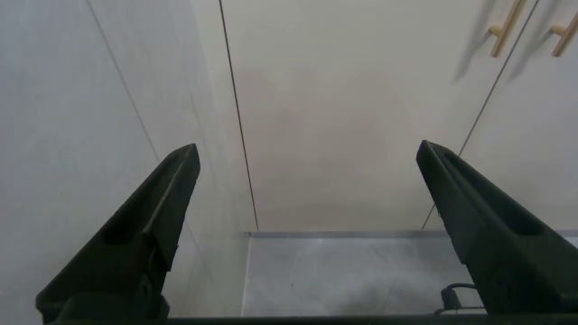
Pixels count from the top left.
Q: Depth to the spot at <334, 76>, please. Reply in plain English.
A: Somewhere near 45.7 cm.
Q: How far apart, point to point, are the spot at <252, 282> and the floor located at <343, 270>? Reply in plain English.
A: They're about 22.9 cm apart.
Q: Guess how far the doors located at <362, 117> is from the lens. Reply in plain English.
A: Estimated at 51.2 cm.
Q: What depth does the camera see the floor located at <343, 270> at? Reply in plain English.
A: The floor located at <343, 270> sits about 73.9 cm away.
